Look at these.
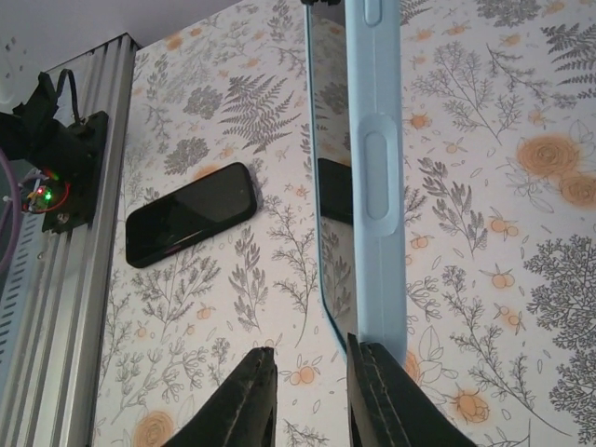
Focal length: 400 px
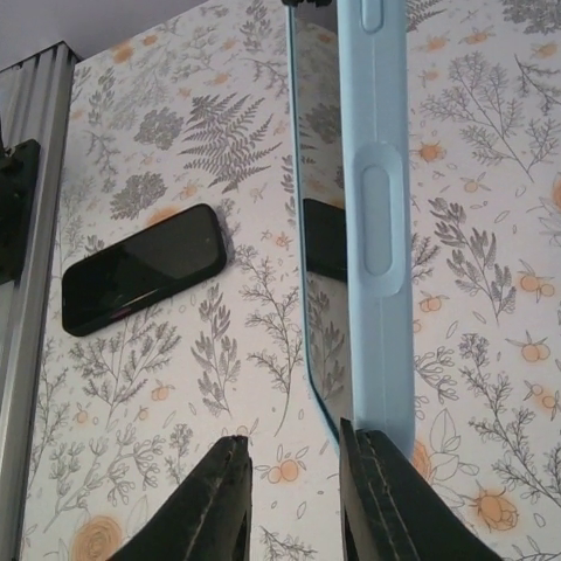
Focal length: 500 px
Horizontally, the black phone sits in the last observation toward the left.
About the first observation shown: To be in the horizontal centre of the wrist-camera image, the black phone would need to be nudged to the right.
